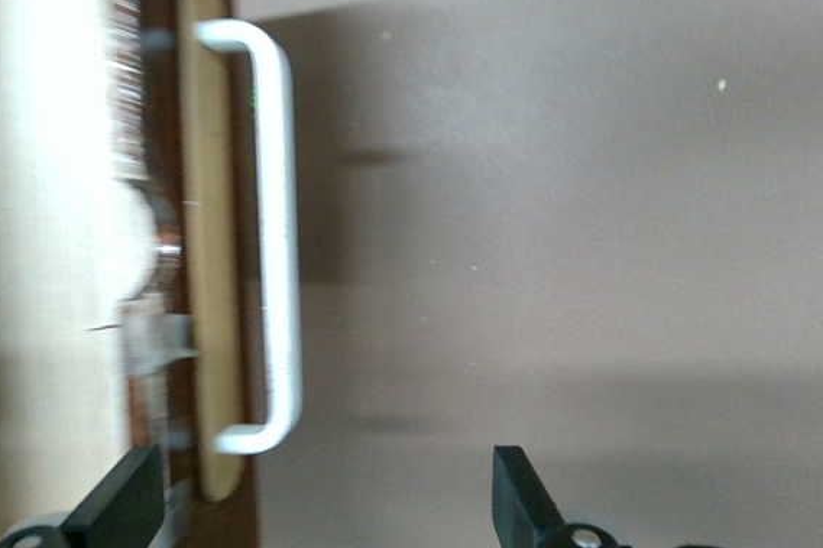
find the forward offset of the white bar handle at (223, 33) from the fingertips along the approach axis 54 mm in the pointing direction.
